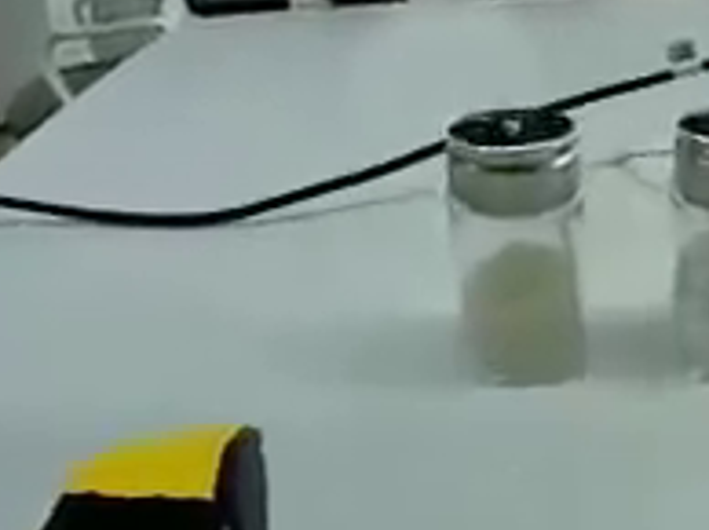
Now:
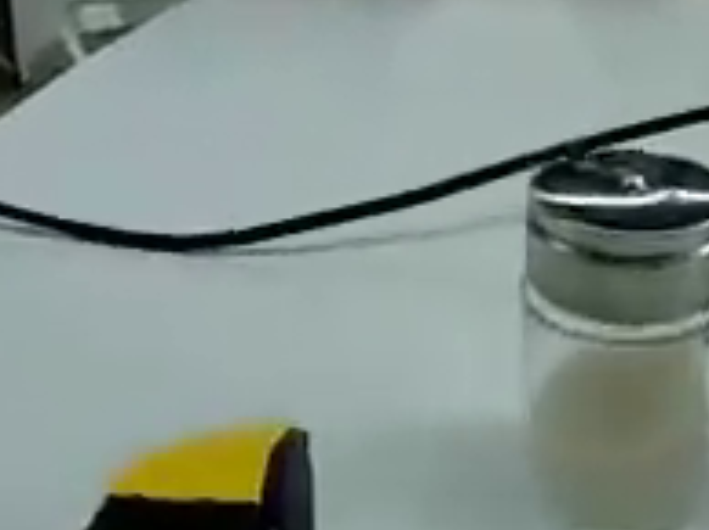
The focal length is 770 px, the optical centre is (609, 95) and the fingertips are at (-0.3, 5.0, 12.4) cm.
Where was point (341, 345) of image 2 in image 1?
[328, 278]
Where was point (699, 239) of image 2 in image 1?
[555, 152]
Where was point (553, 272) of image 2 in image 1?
[468, 186]
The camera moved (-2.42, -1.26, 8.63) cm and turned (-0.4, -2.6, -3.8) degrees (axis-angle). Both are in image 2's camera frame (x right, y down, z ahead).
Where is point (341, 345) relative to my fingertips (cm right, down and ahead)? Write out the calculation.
Same point in image 1: (328, 278)
Lens distortion: noticeable, but triangulation still works here
With the camera's turn undone = (328, 278) rotated by (0.4, 2.6, 3.8) degrees = (356, 252)
Parallax in y = 252 - 345 = -93 px
Pixels from centre = 252 - 95 = 157 px
Depth = (focal length · move down - pixels from centre · move ahead) / parallax = (770 · (-1.26) - 157 · 8.63) / (-93) = (-970.2 - 1354.91) / (-93) = -2325.11 / (-93) = 25.0 cm
Right of the camera ≈ -9.4 cm
Down from the camera ≈ 8.8 cm
Offset = (right, down, depth) - fingertips = (-9.4, 8.8, 25.0) - (-0.3, 5.0, 12.4) = (-9.1, 3.8, 12.6) cm
If I closed now, would that point be between the fingertips? no
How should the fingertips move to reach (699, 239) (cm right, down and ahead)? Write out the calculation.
Same point in image 1: (555, 152)
Lens distortion: small
With the camera's turn undone = (555, 152) rotated by (0.4, 2.6, 3.8) degrees = (587, 144)
Parallax in x = 587 - 699 = -112 px
Pixels from centre = 587 - 609 = -22 px
Depth = (focal length · move right - pixels from centre · move ahead) / parallax = (770 · (-2.42) - (-22) · 8.63) / (-112) = (-1863.4 - (-189.86)) / (-112) = -1673.54 / (-112) = 14.9 cm
Right of the camera = (x - centre x) · depth / focal length = (699 - 609) · 14.9 / 770 = 1.7 cm
Down from the camera = (y - centre y) · depth / focal length = (239 - 95) · 14.9 / 770 = 2.8 cm
Offset = (right, down, depth) - fingertips = (1.7, 2.8, 14.9) - (-0.3, 5.0, 12.4) = (2.0, -2.2, 2.5) cm
If I closed now, would that point be between the fingertips? no
